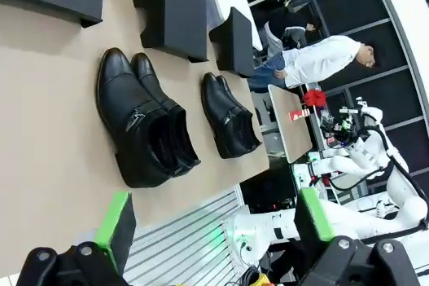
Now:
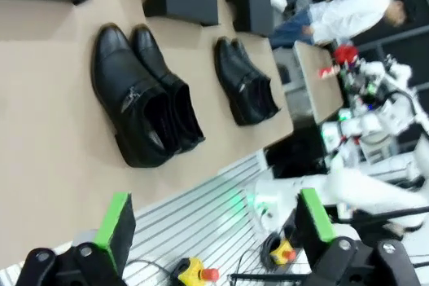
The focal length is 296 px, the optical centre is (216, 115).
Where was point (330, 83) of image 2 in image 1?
[300, 126]
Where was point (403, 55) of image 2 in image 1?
[371, 98]
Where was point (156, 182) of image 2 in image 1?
[151, 205]
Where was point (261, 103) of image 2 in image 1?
[244, 137]
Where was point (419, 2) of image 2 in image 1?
[388, 46]
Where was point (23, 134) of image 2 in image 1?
[30, 142]
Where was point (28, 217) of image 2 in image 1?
[30, 227]
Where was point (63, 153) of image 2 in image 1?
[66, 167]
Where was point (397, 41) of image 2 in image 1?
[366, 84]
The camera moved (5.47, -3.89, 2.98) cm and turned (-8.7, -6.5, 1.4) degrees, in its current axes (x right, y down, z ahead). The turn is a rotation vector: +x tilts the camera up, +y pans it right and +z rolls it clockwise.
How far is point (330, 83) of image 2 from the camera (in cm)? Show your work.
Match in image 1: (300, 126)
Lens distortion: too large to triangulate
Depth by eye ≈ 256.2 cm
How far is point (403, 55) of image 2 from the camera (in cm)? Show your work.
Match in image 1: (371, 98)
Lens distortion: too large to triangulate
Depth by eye ≈ 365.0 cm
